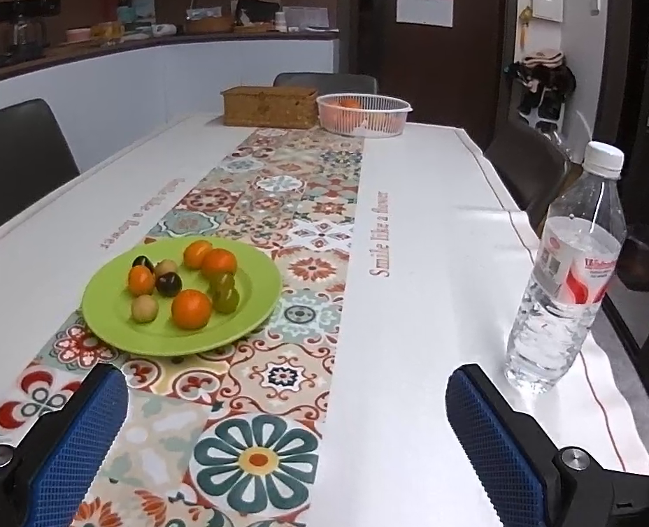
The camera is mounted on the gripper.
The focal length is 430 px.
Input: Compared with the point at (628,332), is the point at (279,504) farther from the camera? Return a boolean.
Output: false
Input: I want to know how far the point at (154,158) is from the camera. (Unit: centimetres) No need to be exact. Just the number.
Output: 90
Input: Going by depth from the camera, is the point at (141,276) the nearer one relative to the point at (498,448)? Return a boolean.
Output: false
